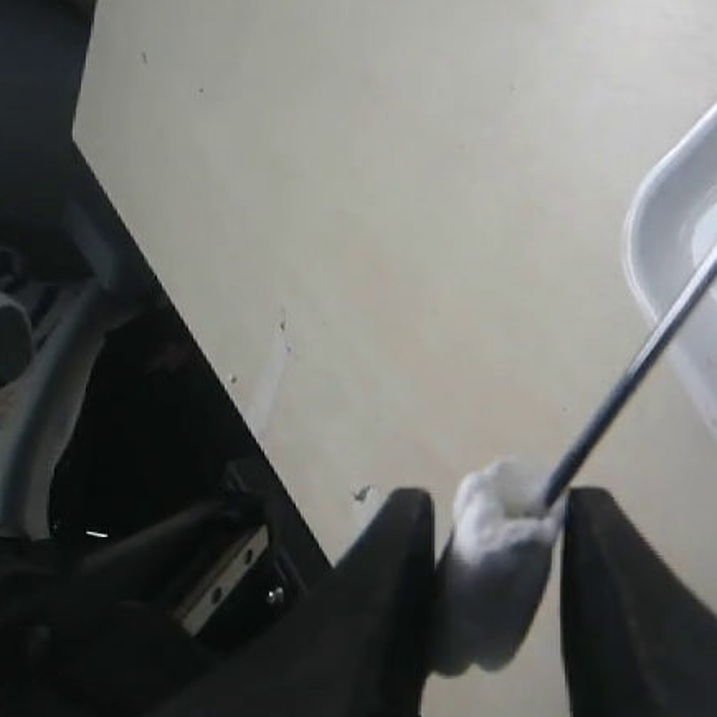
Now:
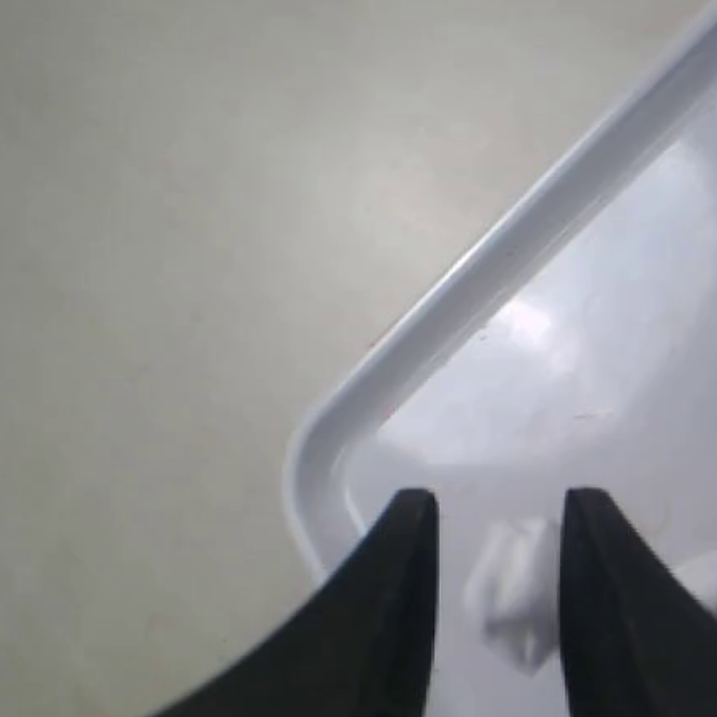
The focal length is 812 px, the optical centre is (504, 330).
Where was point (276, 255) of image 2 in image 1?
[597, 2]
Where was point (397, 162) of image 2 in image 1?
out of view
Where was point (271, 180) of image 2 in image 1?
out of view
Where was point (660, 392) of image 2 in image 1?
out of view
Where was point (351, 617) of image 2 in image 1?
on the gripper
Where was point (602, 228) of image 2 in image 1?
out of view
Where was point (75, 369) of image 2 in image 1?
[389, 154]
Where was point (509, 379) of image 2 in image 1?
out of view
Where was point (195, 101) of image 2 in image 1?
out of view
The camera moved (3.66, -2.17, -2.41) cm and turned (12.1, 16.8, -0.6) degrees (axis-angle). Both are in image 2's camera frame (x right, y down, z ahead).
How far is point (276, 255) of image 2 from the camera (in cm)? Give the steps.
Match in image 1: (597, 2)
Lens distortion: small
With the camera's turn undone = (597, 2) rotated by (-12.1, -16.8, 0.6) degrees = (360, 187)
Disparity in x = 360 - 276 = 84 px
Pixels from centre = 360 - 504 = -144 px
Depth = (focal length * move right - pixels from centre * move ahead) / disparity = (812 * 3.66 - (-144) * (-2.41)) / 84 = (2971.92 - 347.04) / 84 = 2624.88 / 84 = 31.2 cm
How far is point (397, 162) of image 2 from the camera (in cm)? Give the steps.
Match in image 1: out of view, so can't triangulate
Depth ≈ 29.7 cm
